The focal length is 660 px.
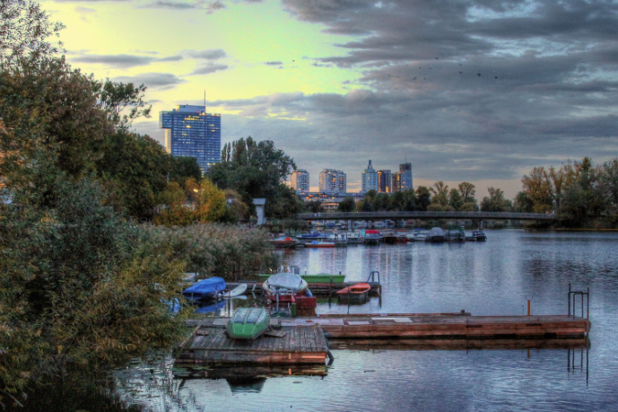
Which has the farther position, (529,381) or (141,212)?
(141,212)

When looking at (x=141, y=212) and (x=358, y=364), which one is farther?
(x=141, y=212)

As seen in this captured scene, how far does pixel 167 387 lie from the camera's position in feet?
75.0

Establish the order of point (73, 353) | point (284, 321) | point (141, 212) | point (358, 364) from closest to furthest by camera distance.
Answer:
1. point (73, 353)
2. point (358, 364)
3. point (284, 321)
4. point (141, 212)

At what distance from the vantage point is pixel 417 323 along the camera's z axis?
101 ft

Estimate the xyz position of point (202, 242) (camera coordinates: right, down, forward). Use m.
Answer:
(-7.81, 2.72, 48.42)

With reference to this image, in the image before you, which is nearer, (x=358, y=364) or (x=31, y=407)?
(x=31, y=407)

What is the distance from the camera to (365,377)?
958 inches

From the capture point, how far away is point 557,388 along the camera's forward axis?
2323 centimetres

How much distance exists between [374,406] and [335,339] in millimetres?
9192

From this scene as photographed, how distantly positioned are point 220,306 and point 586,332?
68.5ft

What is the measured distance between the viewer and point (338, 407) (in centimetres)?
2057

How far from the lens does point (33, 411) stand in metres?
19.2

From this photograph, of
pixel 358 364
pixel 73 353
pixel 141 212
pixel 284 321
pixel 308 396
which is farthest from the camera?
pixel 141 212

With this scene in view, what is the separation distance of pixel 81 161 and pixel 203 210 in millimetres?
50291

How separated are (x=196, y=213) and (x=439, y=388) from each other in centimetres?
5694

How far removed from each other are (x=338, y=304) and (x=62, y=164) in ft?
71.6

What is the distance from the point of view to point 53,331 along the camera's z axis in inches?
727

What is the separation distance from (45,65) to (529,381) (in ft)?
75.5

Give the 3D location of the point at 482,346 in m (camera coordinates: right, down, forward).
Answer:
(7.93, 6.42, 29.91)

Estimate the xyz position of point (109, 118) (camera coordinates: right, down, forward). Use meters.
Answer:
(-10.75, -4.73, 35.90)

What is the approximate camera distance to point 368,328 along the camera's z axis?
98.7ft

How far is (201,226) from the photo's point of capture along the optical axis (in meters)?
56.8
